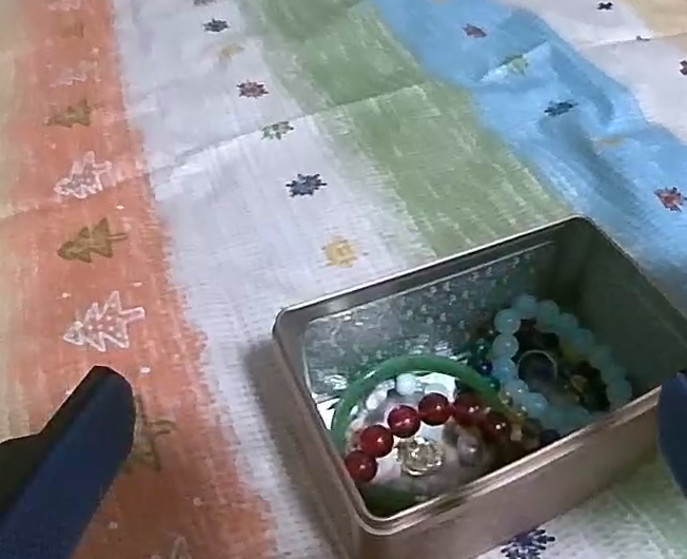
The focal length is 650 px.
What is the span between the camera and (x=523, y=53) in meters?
0.465

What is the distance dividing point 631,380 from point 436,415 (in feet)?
0.288

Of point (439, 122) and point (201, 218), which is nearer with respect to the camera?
point (201, 218)

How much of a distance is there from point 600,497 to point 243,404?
15.7 centimetres

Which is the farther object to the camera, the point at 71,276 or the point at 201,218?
the point at 201,218

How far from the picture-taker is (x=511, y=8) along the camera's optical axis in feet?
1.697

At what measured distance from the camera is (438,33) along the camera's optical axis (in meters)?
0.494

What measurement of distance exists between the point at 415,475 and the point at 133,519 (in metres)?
0.116

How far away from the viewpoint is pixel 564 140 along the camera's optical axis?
0.399 meters

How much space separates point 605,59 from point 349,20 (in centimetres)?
21.6

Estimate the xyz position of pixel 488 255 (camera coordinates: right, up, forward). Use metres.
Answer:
(0.058, 0.009, 0.257)

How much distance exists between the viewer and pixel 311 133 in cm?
41.4

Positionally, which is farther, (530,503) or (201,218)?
(201,218)

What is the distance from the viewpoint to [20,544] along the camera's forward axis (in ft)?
0.249

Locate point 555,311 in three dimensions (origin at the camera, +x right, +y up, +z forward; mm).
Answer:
(98, -16, 289)

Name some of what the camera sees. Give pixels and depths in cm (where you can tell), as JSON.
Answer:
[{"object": "pale blue bead bracelet", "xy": [556, 325]}, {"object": "metal tin", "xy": [576, 475], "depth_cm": 21.3}, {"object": "red bead bracelet", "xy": [419, 416]}]

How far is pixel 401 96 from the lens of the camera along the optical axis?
17.26 inches

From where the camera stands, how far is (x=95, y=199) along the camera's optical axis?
38.0cm
